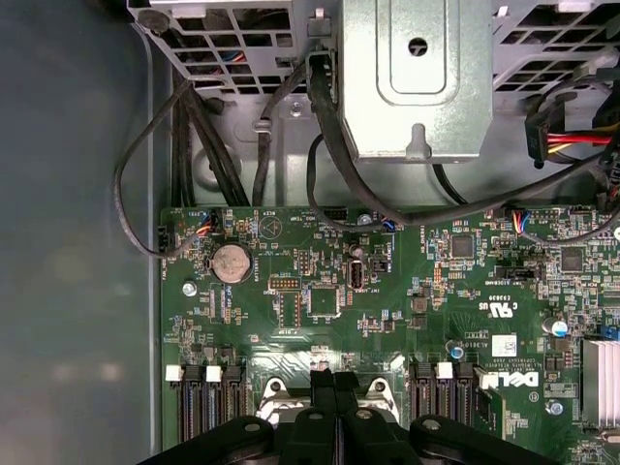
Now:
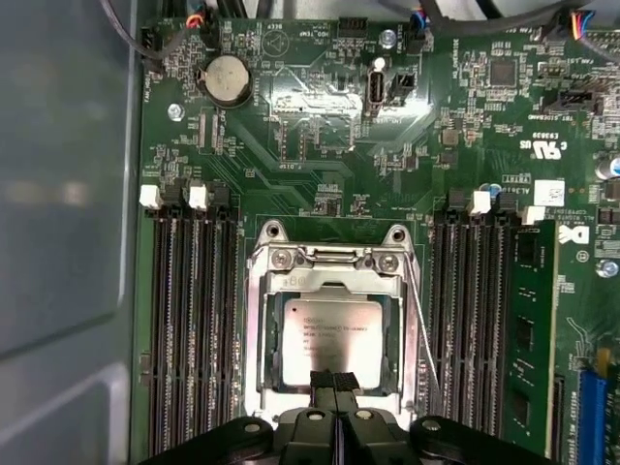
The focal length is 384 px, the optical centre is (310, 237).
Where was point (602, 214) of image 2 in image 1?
[548, 362]
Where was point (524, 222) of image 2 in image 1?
[481, 385]
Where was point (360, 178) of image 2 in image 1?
[347, 340]
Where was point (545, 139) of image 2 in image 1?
[500, 300]
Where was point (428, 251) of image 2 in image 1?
[405, 398]
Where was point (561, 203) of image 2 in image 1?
[514, 354]
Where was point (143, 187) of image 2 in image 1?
[168, 367]
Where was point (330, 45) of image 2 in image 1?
[317, 227]
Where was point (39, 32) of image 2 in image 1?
[88, 298]
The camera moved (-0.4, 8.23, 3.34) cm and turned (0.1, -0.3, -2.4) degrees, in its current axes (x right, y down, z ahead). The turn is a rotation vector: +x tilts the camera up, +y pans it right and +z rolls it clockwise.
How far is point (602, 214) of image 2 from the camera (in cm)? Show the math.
In image 1: (548, 362)
Lens distortion: small
With the camera's turn undone = (548, 362) rotated by (-0.1, 0.3, 2.4) degrees = (545, 373)
Parallax in y = 373 − 214 = 159 px
Pixels from centre = 373 − 237 = 136 px
Depth = (focal length × move down − pixels from centre × move ahead) ÷ parallax = (384 × 8.23 − 136 × 3.34) ÷ 159 = (3160.32 − 454.24) ÷ 159 = 2706.08 ÷ 159 = 17.0 cm
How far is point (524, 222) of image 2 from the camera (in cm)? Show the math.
In image 1: (481, 385)
Lens distortion: small
With the camera's turn undone = (481, 385) rotated by (-0.1, 0.3, 2.4) degrees = (477, 393)
Parallax in y = 393 − 222 = 171 px
Pixels from centre = 393 − 237 = 156 px
Depth = (focal length × move down − pixels from centre × move ahead) ÷ parallax = (384 × 8.23 − 156 × 3.34) ÷ 171 = (3160.32 − 521.04) ÷ 171 = 2639.28 ÷ 171 = 15.4 cm
